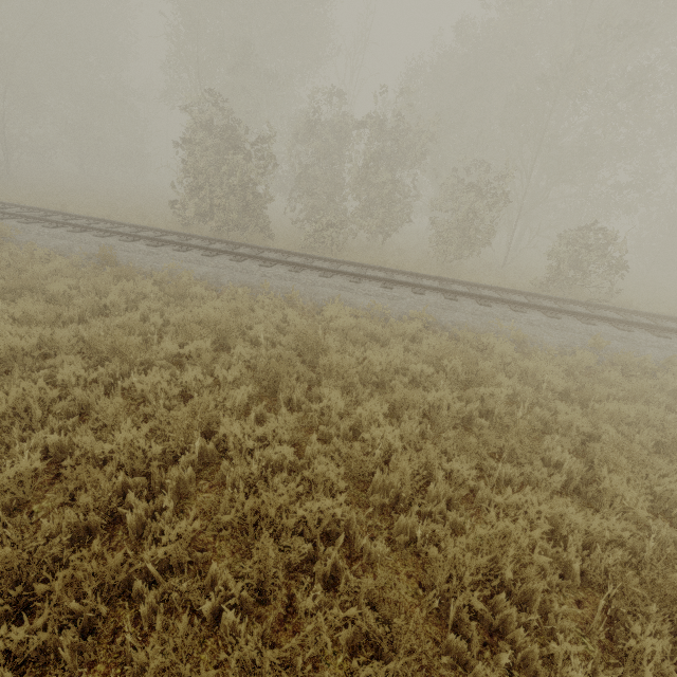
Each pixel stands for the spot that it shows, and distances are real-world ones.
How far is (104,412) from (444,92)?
27.9 m

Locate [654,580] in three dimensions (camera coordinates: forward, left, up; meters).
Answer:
(3.38, -3.15, -2.41)

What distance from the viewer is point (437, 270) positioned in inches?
605

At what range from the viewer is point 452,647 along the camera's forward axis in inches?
111

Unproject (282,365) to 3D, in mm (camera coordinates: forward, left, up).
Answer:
(5613, 921, -447)

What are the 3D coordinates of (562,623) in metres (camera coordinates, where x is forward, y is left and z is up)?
(3.03, -2.00, -2.55)

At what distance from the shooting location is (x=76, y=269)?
938cm

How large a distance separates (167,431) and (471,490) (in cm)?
395

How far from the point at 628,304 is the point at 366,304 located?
36.1 ft

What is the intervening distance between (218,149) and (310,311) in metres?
10.4

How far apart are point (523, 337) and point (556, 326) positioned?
1699mm

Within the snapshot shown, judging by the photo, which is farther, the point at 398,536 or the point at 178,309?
the point at 178,309

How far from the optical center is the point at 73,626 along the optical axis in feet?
8.13

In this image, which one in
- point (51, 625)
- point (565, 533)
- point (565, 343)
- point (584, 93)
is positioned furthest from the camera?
point (584, 93)

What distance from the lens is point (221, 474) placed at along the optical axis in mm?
4109

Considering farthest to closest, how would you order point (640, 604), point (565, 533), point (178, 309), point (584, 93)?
point (584, 93) > point (178, 309) > point (565, 533) > point (640, 604)

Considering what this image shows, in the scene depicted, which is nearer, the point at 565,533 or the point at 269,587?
the point at 269,587

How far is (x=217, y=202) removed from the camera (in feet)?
46.4

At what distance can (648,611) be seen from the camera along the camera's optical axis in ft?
10.2

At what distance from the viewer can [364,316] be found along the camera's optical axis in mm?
9148

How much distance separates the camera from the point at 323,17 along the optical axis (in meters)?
23.8

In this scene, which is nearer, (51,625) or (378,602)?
(51,625)
